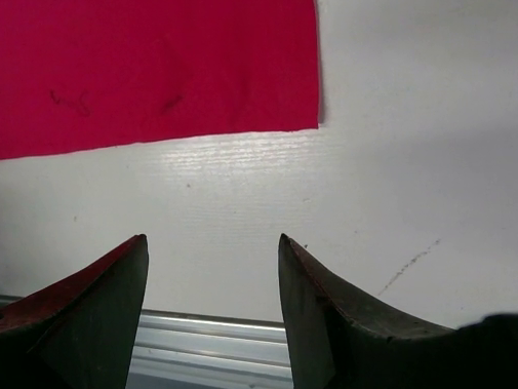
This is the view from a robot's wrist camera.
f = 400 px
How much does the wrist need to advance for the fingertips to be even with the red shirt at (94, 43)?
8.3 inches
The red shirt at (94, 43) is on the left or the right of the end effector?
left
